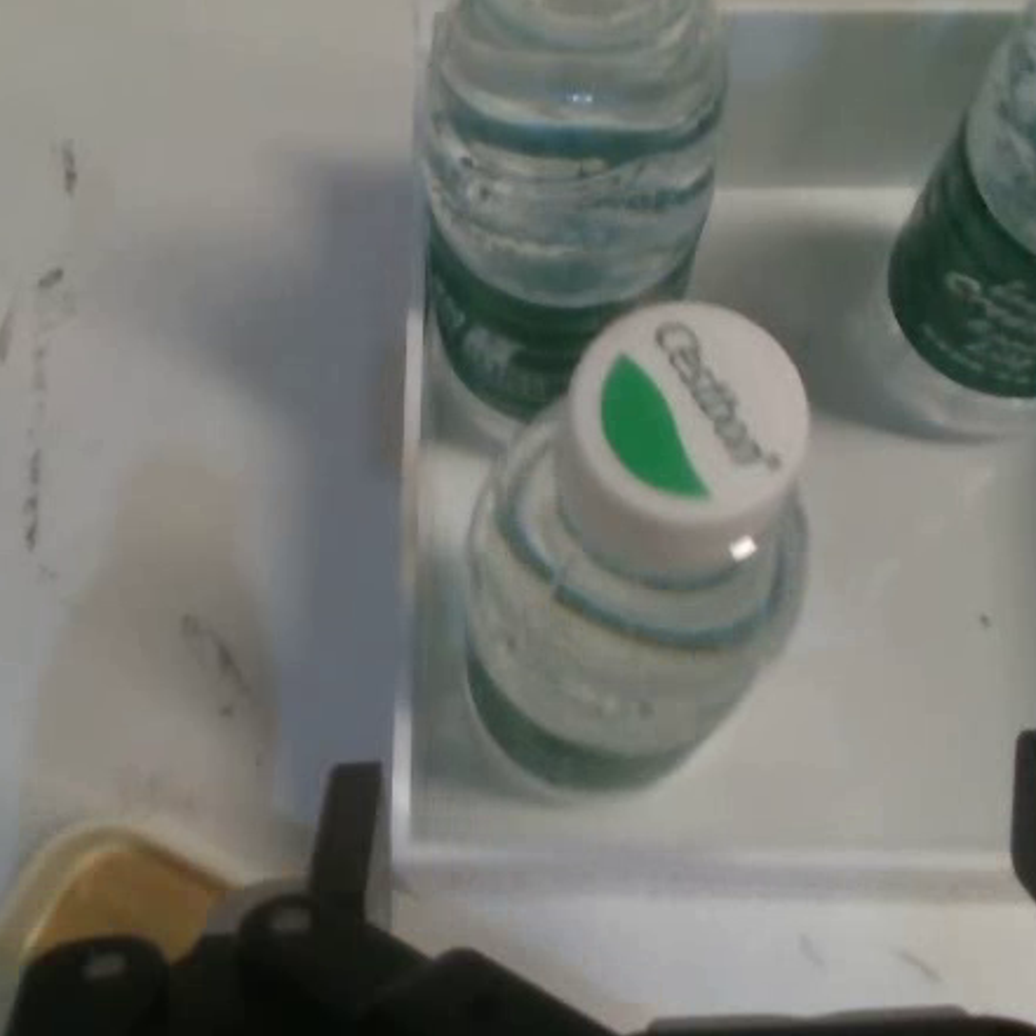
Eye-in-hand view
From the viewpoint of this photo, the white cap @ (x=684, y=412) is 18.6 centimeters away.
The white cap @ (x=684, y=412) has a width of 3.2 centimeters.
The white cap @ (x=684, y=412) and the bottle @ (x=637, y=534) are 1.8 centimeters apart.
